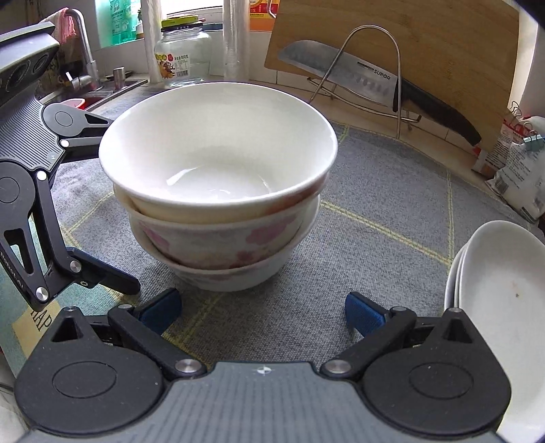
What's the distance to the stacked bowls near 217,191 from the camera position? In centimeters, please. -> about 14.7 centimeters
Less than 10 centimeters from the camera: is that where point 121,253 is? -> no
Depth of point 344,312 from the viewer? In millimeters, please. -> about 143 millimeters
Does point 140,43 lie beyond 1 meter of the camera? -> no
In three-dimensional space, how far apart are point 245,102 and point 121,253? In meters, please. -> about 0.140 meters
